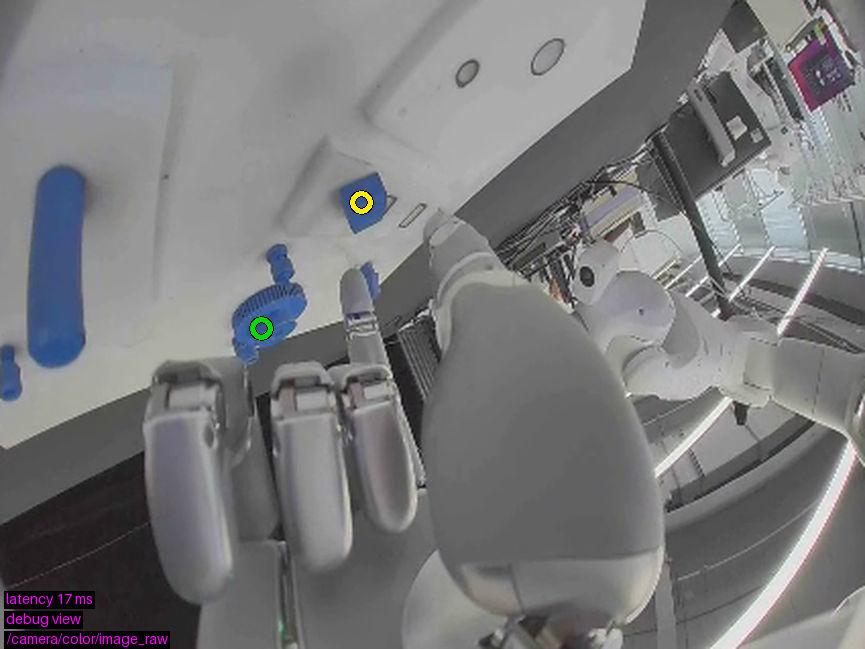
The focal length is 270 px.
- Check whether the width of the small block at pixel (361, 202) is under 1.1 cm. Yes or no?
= no
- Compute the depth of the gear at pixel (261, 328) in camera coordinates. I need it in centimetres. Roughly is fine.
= 18
